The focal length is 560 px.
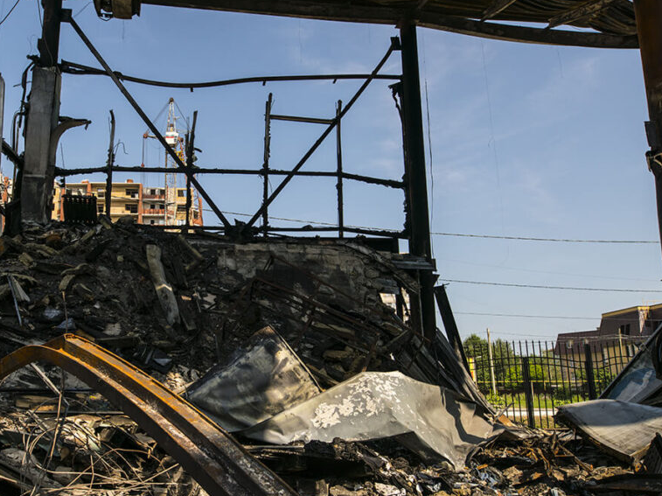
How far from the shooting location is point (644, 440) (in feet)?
19.7

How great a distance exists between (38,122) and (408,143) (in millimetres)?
6109

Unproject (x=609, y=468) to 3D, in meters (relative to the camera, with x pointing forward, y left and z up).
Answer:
(6.06, -2.99, -2.38)

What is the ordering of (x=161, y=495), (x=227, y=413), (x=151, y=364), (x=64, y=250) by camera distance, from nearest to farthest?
(x=161, y=495), (x=227, y=413), (x=151, y=364), (x=64, y=250)

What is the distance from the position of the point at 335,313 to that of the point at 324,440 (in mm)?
2290

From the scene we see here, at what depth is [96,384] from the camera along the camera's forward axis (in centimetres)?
254

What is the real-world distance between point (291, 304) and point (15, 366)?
488cm

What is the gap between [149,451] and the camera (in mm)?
4657

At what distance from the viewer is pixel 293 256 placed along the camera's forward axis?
911cm

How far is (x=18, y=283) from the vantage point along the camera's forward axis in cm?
697

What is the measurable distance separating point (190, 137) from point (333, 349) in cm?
474

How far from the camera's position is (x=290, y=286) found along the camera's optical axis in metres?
8.72

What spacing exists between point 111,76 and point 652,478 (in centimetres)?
900

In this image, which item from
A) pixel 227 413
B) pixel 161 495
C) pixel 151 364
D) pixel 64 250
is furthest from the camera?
pixel 64 250

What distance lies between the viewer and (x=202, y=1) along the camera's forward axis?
935 cm

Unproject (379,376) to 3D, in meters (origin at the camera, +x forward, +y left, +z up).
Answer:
(5.88, -0.50, -1.35)

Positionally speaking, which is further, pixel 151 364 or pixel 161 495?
pixel 151 364

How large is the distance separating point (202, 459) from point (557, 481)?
4715 mm

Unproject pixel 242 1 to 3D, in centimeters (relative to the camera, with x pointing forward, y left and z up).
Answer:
(949, 149, 414)

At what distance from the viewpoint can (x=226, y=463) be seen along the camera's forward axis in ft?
6.87

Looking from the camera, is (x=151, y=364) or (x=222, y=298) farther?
(x=222, y=298)

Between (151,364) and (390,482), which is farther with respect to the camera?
(151,364)

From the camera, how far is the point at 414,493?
4.90m
